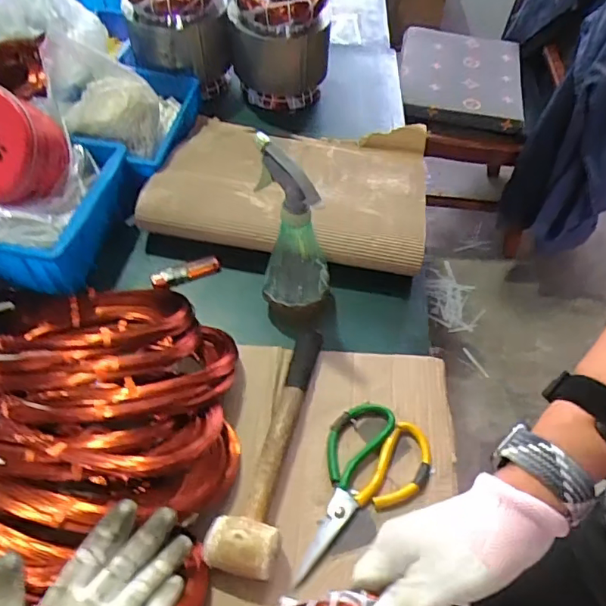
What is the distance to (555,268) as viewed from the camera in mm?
1807

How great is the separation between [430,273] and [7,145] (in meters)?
1.449

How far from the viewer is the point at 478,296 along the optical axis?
1728 millimetres

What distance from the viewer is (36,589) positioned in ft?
1.366

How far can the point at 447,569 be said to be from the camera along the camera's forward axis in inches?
11.23

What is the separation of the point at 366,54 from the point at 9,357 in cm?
83.5

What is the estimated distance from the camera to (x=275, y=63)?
2.742ft

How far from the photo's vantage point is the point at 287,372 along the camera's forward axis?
57.2 cm

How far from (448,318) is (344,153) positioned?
1021 mm

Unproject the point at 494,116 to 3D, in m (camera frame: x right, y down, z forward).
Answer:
(0.546, -0.527, 1.492)

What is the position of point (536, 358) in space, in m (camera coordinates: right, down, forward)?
(0.695, 0.168, 1.529)

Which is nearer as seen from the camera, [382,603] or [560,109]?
[382,603]

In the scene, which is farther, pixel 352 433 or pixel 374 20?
pixel 374 20

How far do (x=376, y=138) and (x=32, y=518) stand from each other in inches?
26.32

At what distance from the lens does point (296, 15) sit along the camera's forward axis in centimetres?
79.1

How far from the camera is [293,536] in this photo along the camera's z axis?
477 mm

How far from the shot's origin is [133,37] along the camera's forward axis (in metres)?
0.833

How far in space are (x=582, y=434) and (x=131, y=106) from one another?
2.137ft

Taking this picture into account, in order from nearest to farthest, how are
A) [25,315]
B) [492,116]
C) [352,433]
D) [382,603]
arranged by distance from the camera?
[382,603], [352,433], [25,315], [492,116]

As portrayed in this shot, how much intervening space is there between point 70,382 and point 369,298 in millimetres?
357

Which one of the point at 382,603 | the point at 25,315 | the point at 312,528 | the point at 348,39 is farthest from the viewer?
the point at 348,39

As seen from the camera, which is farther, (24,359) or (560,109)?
(560,109)

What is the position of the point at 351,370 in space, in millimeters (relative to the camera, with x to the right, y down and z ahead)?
(56, 78, 597)
